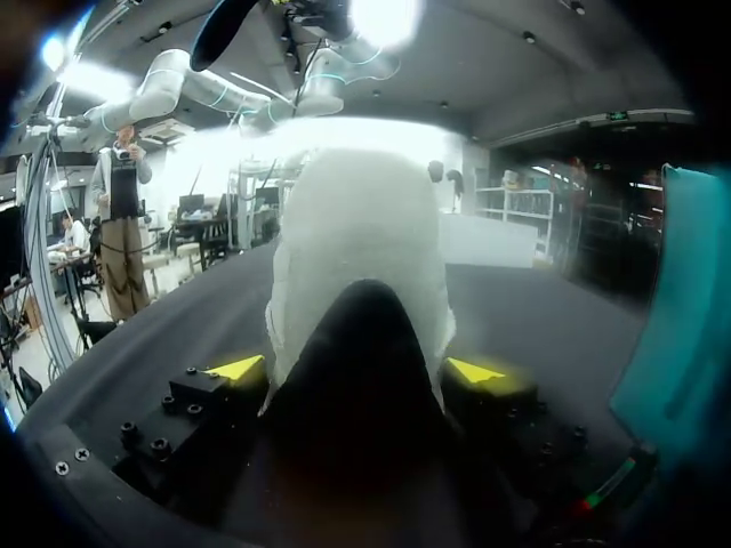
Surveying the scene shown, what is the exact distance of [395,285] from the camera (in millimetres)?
76

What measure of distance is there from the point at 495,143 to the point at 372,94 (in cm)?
272.6

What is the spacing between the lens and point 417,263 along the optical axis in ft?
0.252

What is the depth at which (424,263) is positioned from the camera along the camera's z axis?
78mm

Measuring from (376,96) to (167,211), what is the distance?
489.1 centimetres

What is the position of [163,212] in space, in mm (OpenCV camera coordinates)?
(-4153, -1373, 3803)

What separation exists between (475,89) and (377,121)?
2.047 metres

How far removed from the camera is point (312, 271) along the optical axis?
76 mm

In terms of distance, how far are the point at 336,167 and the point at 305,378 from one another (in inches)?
2.68

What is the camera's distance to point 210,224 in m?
1.871

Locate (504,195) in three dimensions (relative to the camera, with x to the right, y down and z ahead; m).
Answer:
(2.678, -1.484, 3.641)

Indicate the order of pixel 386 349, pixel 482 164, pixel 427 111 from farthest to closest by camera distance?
pixel 482 164
pixel 427 111
pixel 386 349

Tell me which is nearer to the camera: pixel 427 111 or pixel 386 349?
pixel 386 349

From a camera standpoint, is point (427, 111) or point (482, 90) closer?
point (482, 90)

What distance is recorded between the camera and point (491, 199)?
13.647ft

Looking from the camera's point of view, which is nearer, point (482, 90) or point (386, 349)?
point (386, 349)

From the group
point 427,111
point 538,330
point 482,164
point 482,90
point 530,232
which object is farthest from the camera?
point 482,164

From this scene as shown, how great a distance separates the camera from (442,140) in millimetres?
4307

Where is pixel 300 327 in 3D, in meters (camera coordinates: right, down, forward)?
(-0.019, 0.017, 0.077)

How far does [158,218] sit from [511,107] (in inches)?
283.73

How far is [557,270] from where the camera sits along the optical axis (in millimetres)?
2614

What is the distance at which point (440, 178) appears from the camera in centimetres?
436.3

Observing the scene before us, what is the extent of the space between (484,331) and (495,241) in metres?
0.325
